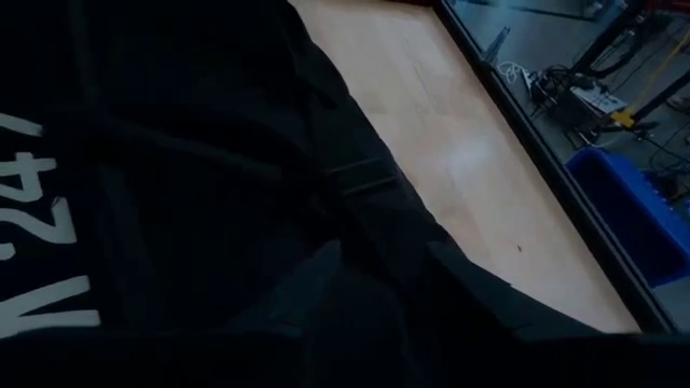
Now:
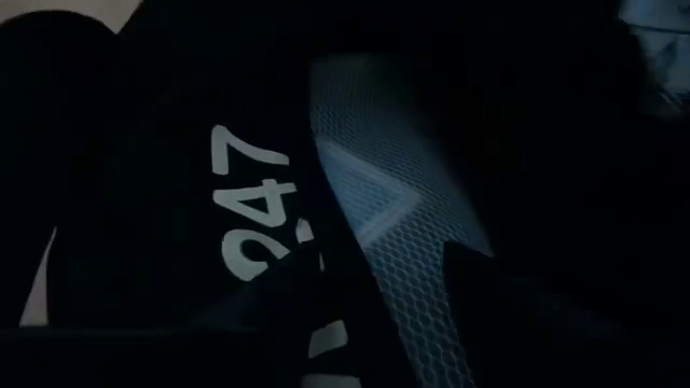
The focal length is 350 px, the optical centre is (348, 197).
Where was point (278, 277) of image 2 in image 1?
on the gripper
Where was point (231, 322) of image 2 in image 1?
on the gripper
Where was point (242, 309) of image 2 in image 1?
on the gripper
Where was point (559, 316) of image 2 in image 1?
on the gripper
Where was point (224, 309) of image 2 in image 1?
on the gripper
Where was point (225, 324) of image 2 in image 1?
on the gripper
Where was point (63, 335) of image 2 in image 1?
on the gripper
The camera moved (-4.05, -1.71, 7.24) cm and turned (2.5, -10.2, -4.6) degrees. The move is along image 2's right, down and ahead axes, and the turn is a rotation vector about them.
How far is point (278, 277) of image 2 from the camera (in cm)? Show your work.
Same point in image 1: it moves with the camera, so can't triangulate
Depth ≈ 7.9 cm
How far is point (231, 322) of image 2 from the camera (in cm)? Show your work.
Same point in image 1: it moves with the camera, so can't triangulate
Depth ≈ 5.9 cm
